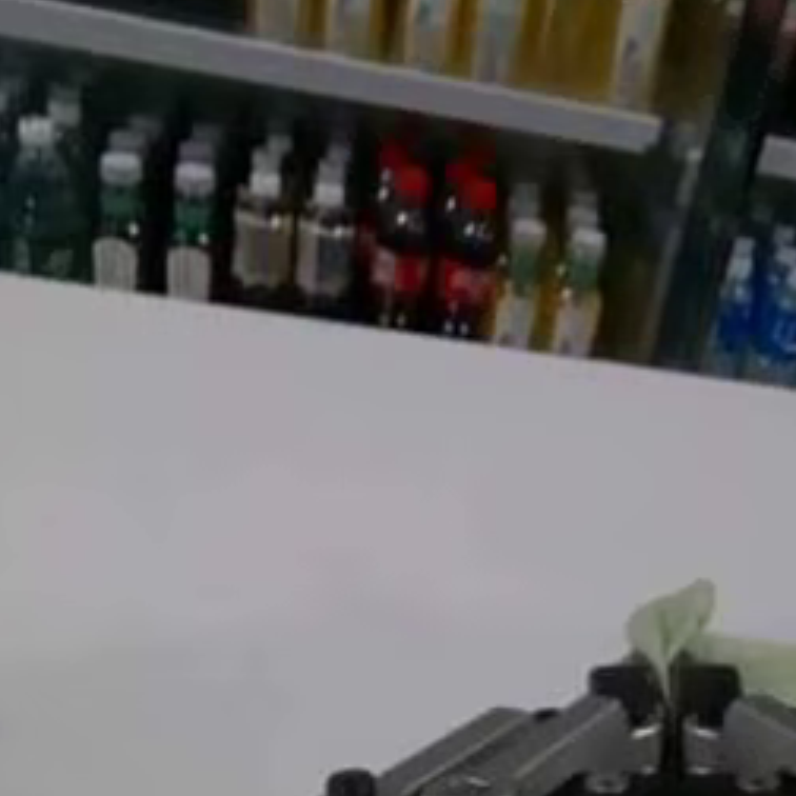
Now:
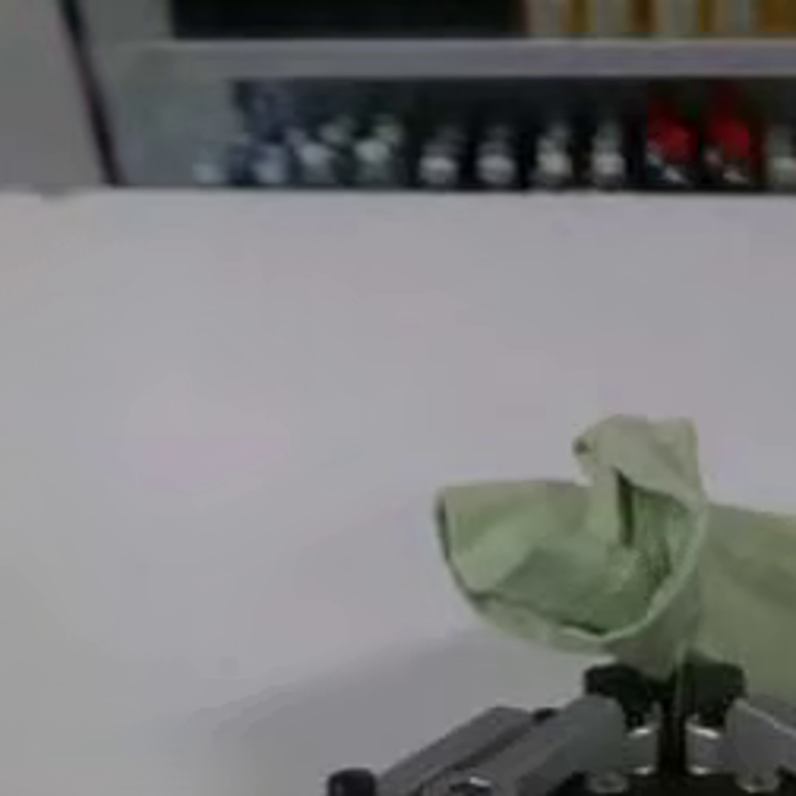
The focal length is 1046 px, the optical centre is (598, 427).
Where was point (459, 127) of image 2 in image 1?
[157, 119]
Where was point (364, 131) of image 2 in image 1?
[34, 104]
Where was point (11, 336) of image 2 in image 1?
out of view
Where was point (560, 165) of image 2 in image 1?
[274, 188]
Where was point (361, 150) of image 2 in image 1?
[26, 127]
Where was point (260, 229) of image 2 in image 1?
out of view
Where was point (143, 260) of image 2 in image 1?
out of view
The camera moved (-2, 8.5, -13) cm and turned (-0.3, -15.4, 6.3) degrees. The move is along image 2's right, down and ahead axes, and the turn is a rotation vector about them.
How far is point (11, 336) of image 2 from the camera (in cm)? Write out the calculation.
Match in image 1: out of view, so can't triangulate
Estimated depth ≈ 45.2 cm
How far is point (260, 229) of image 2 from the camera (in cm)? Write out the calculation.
Match in image 1: out of view, so can't triangulate
Estimated depth ≈ 54.4 cm
